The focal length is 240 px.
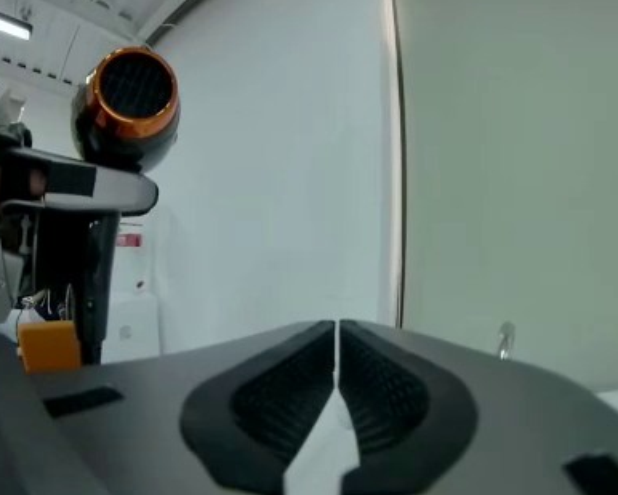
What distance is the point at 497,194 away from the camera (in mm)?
486

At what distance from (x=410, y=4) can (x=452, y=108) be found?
472 millimetres

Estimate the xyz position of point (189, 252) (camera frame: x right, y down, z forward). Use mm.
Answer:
(-453, 29, 899)

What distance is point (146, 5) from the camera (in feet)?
3.506

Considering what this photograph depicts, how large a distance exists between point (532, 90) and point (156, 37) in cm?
236.6

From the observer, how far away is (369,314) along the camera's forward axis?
54.9 centimetres

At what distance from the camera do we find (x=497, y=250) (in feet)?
1.630

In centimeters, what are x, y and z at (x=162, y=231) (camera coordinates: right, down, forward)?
(-65.3, -5.1, 101.7)

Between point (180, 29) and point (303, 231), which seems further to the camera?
point (180, 29)

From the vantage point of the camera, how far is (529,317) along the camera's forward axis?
0.460 meters

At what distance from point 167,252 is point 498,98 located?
1.310 meters

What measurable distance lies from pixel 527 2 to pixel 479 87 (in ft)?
1.353

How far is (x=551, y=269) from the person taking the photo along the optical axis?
42.6cm

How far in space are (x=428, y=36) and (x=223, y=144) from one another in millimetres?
801

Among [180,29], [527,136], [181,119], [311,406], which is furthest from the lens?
[180,29]

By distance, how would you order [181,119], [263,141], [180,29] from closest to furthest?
1. [263,141]
2. [181,119]
3. [180,29]

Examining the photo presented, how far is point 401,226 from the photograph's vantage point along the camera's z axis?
0.616 m

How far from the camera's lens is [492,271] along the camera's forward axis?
1.663 ft

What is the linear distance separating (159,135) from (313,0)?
93.6 centimetres

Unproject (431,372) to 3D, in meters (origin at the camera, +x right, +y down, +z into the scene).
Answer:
(0.035, 0.039, 0.066)

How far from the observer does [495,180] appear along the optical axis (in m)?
0.484

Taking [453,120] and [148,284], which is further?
[148,284]
